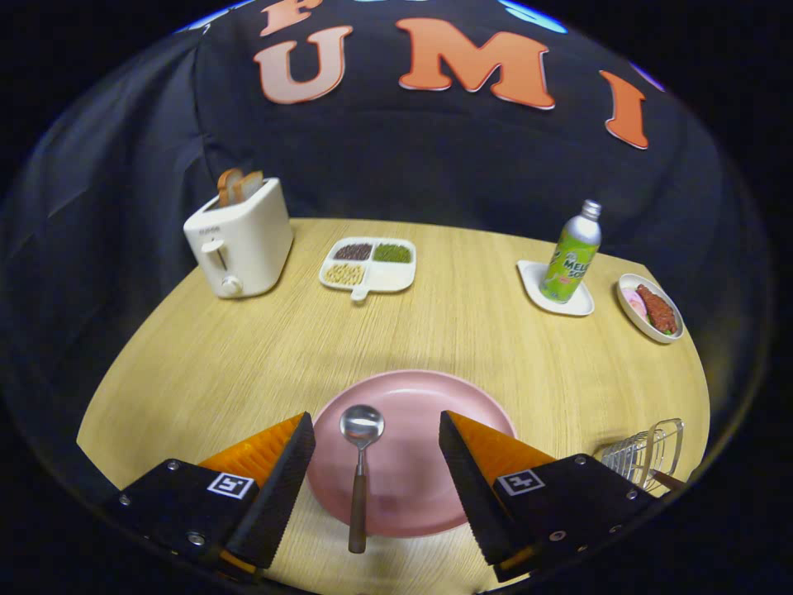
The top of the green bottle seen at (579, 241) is 0.194m above the tabletop.
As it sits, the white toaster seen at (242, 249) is 0.177m tall.
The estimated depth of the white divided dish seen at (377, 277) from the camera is 0.438m.
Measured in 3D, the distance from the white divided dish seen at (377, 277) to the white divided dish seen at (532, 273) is 0.300m.
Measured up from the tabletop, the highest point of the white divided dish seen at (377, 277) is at 0.022m.
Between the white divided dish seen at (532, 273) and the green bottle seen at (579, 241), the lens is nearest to the green bottle.
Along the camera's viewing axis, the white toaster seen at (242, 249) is 0.344m out.
